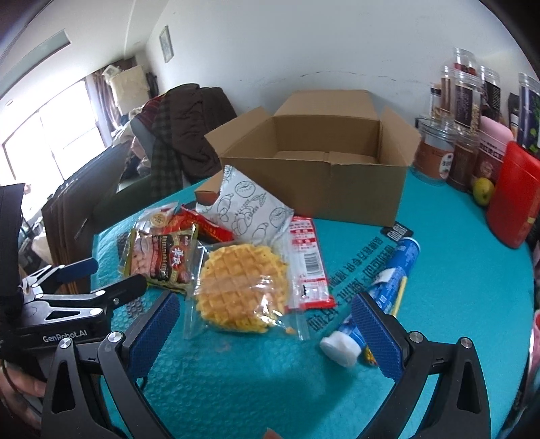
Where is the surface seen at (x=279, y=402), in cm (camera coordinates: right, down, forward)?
(1.0, 13.0, 11.8)

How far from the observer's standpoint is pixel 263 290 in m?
0.17

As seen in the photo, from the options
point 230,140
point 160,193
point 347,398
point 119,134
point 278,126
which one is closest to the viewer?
point 347,398

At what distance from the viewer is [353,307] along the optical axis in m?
0.10

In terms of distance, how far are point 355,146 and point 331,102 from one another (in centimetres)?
13.8

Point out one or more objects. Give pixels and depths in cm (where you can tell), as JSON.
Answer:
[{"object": "green fruit", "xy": [483, 191]}, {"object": "open cardboard box", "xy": [314, 189], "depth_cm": 23.2}, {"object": "red canister", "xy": [513, 192]}, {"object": "bagged waffle", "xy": [243, 287], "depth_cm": 16.6}, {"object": "blue tube", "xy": [381, 287], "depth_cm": 14.8}]

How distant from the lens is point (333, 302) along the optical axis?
0.555 ft

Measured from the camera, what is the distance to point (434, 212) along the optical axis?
0.24 m

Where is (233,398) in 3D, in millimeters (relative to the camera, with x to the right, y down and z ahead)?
(-26, 132, 123)

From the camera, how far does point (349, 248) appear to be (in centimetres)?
22.2

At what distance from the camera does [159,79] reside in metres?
1.81

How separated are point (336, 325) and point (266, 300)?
0.07 m

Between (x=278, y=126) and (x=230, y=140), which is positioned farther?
(x=278, y=126)

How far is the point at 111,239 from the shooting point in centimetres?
28.4

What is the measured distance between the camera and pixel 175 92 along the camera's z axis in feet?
2.21

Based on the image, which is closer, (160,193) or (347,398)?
(347,398)

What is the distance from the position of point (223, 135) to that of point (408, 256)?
0.28m

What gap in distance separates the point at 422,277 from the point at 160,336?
0.772ft
